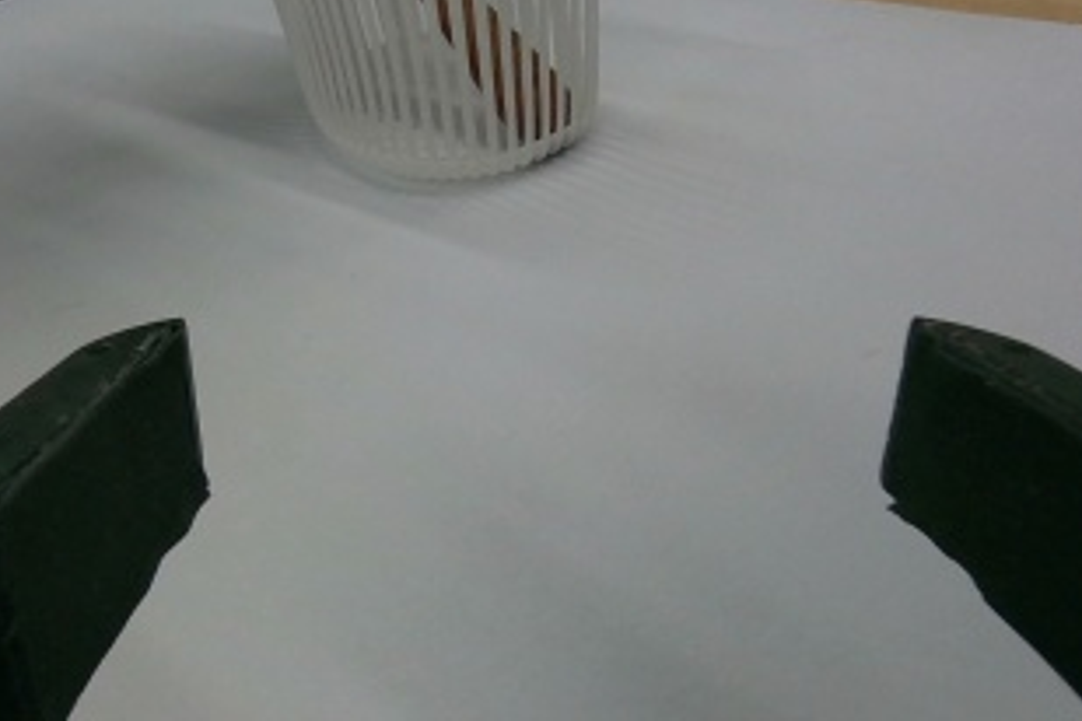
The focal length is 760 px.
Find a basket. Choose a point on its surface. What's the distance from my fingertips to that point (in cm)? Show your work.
Where the fingertips would meet: at (534, 344), depth ≈ 11.2 cm
Basket: at (435, 29), depth ≈ 23.8 cm
Forward = object depth - fingertip depth = 23.8 - 11.2 = 12.6 cm
Right of the fingertips ≈ -2.1 cm
Down from the fingertips ≈ -9.1 cm
Distance = √(forward² + right² + down²) = √(12.6² + (-2.1)² + (-9.1)²) = 15.7 cm
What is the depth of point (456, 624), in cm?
15.7
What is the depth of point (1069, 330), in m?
0.19
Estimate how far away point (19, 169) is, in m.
0.33
